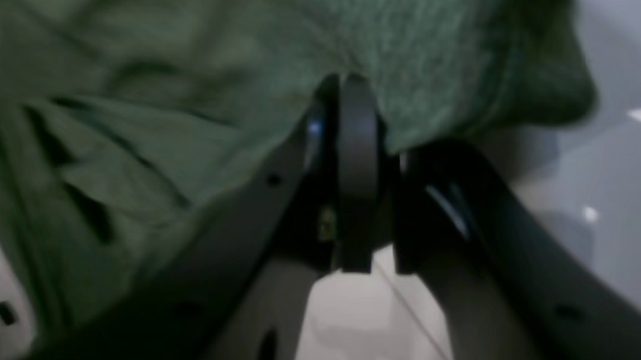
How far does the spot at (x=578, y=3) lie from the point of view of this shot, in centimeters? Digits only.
11.8

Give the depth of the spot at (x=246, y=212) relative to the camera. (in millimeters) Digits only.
78

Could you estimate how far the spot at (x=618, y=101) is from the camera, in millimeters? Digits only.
120

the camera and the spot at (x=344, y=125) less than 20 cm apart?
yes

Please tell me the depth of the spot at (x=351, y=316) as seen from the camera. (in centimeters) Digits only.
22.9

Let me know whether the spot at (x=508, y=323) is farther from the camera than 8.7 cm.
no

